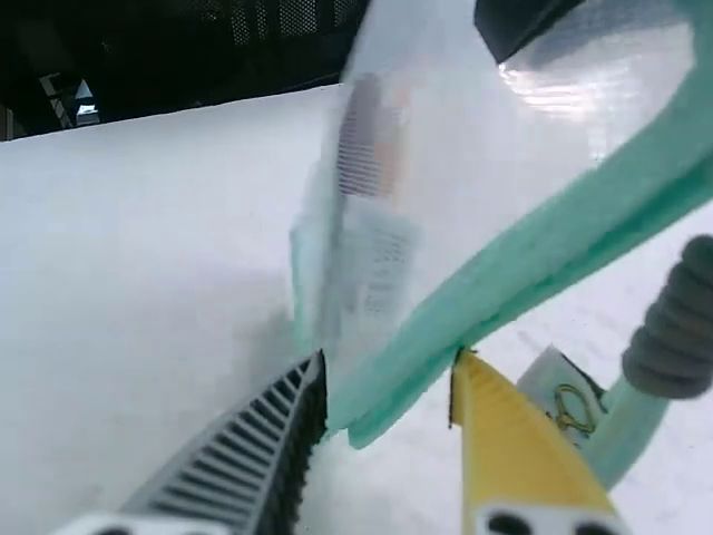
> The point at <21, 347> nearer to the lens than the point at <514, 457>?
No.
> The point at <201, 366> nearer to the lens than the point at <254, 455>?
No.
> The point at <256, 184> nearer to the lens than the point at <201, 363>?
No.
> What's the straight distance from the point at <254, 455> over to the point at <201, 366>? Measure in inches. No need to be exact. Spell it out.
Eight inches.
